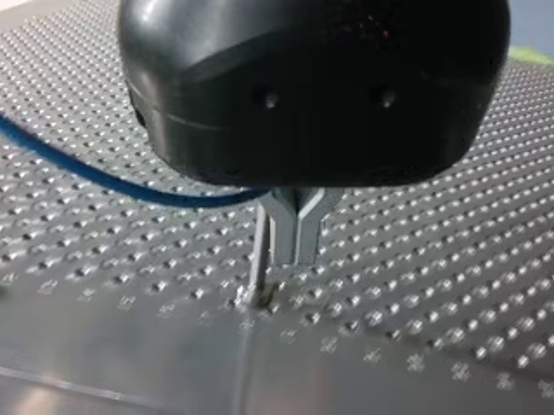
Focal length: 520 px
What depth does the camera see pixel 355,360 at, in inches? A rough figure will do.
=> 10 inches
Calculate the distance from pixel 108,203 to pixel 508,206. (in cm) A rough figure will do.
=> 28 centimeters
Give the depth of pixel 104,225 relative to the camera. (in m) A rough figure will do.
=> 0.30 meters
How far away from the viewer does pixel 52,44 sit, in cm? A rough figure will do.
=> 58 centimeters
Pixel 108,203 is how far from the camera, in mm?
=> 327 millimeters
